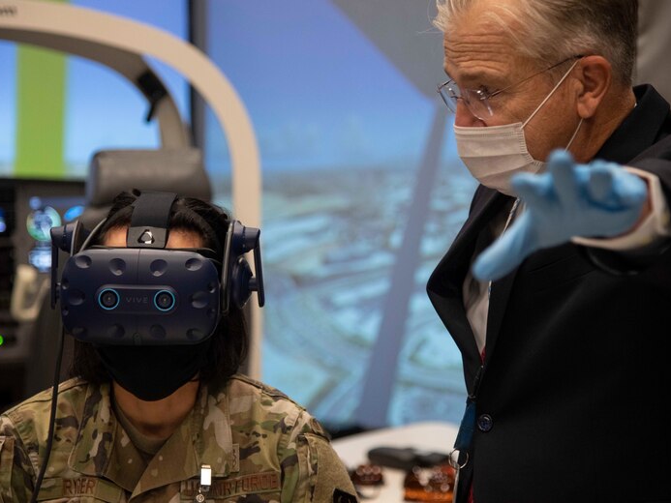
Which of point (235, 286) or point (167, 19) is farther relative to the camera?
point (167, 19)

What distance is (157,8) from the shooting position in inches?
251

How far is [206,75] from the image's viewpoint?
10.5ft

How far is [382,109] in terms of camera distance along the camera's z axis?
5.26 metres

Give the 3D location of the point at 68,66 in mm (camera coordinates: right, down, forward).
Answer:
(-1603, -1112, 5935)

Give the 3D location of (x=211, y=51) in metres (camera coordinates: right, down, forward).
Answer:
(-0.79, -1.28, 6.34)

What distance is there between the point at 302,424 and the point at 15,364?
9.27 feet

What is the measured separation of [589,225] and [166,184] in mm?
1681

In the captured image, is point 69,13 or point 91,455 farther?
point 69,13

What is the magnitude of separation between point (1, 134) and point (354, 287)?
87.9 inches

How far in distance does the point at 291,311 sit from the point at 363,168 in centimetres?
99

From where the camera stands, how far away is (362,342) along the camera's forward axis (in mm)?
5449

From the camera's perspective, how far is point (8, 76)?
226 inches

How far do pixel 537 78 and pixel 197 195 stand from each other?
4.08 ft

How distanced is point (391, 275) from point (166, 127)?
88.1 inches

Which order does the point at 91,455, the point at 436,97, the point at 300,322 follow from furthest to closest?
the point at 300,322, the point at 436,97, the point at 91,455

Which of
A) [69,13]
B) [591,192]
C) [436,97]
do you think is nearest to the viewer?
[591,192]

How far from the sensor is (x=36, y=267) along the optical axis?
4.32 metres

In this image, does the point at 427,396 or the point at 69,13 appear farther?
the point at 427,396

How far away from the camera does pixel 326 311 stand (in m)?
5.66

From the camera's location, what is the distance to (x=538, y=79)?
151cm

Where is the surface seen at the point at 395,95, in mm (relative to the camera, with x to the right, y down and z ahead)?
(315, -820, 5179)

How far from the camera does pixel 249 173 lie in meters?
3.15
